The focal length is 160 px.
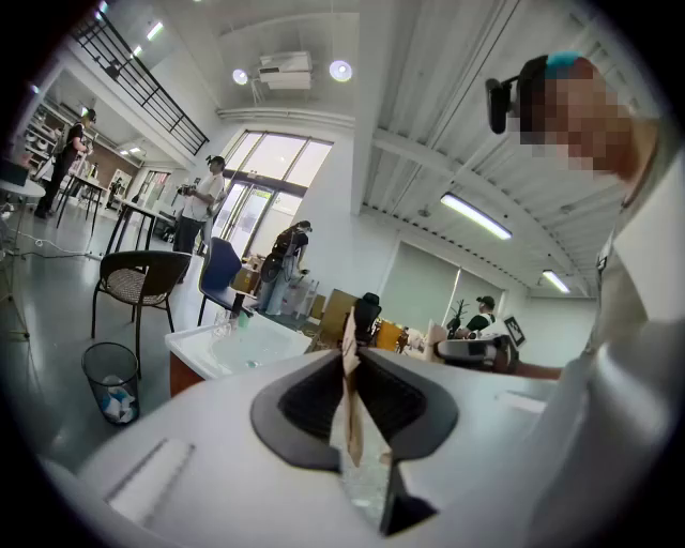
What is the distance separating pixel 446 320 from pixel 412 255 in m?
1.753

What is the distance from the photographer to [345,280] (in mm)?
3316

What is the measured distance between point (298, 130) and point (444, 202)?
14.877ft

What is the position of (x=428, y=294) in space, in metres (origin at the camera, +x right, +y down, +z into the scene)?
(1.852, 0.524, 3.369)

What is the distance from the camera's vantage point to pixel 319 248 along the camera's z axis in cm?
334.6

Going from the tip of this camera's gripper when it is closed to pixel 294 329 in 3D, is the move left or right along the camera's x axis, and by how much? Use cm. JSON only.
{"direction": "left", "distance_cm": 76.6}

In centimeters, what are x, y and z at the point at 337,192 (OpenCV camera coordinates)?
(-19.2, -181.0, 343.8)

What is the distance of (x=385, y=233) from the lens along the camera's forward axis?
339.9cm

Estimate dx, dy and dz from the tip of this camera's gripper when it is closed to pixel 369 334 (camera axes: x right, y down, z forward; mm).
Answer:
(445, 1154, 2840)

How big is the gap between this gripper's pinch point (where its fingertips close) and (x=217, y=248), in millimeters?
1372

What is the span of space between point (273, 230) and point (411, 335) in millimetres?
4016

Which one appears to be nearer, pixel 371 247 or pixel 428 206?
pixel 428 206

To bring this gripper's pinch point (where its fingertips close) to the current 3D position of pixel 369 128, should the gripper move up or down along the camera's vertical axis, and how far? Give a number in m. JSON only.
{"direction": "up", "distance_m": 1.466}

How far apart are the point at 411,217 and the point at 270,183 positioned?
11.676ft

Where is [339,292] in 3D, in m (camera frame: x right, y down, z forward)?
(-0.127, 0.429, 3.236)

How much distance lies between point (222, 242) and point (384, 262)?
9.515 ft

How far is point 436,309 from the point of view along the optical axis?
3.358m

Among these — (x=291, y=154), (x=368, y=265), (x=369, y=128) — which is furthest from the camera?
(x=291, y=154)

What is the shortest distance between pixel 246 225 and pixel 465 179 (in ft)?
14.635

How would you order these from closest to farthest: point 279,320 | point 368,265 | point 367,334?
point 279,320, point 367,334, point 368,265

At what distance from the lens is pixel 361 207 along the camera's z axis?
334.3cm

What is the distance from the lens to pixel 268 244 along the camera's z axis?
359.5 centimetres

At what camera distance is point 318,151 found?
12.427 feet

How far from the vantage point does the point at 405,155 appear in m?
1.483

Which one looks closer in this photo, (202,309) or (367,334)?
(202,309)

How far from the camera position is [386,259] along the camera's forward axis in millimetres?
3361

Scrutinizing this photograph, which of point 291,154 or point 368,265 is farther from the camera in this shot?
point 291,154
